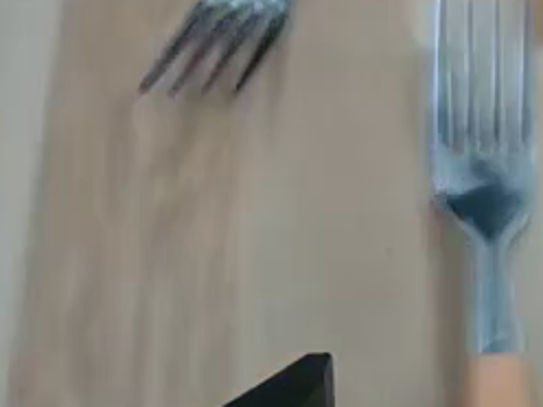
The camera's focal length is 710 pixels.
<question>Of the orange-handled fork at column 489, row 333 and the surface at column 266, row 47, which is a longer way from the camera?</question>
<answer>My answer is the surface at column 266, row 47.</answer>
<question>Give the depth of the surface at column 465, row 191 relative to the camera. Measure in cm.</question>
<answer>Close to 15.9 centimeters.</answer>
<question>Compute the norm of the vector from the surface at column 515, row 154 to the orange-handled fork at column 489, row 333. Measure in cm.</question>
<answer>About 4.5 centimeters apart.</answer>
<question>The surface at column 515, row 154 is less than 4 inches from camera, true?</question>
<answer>No</answer>
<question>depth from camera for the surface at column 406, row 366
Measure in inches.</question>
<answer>It's about 5.7 inches away.</answer>
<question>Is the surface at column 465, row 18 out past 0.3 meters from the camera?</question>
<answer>No</answer>
